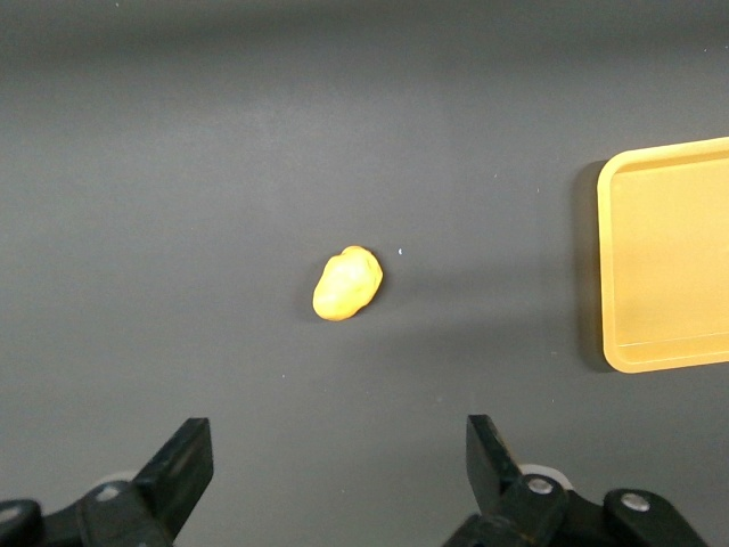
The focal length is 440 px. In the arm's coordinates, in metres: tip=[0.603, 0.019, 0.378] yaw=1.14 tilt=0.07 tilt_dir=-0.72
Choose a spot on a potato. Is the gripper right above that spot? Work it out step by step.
Potato: pixel (345, 285)
Going straight down, the gripper lands at: (365, 286)
Offset right in the picture ~ -0.022 m
Offset up in the picture ~ 0.002 m
Picture right, in the arm's axes = (cos(yaw), sin(yaw)) = (cos(1.14), sin(1.14)) = (0.418, 0.909)
Picture up, in the arm's axes = (-sin(yaw), cos(yaw)) = (-0.909, 0.418)
Move = offset right * picture right + offset up * picture up = -0.022 * (0.418, 0.909) + 0.002 * (-0.909, 0.418) = (-0.011, -0.019) m
New position = tip + move = (0.603, 0.019) + (-0.011, -0.019) = (0.592, 0.000) m
Distance to move = sqrt((-0.011)**2 + (-0.019)**2) = 0.022 m
Lined up (within 0.02 m)? 0.022 >= 0.02, so no
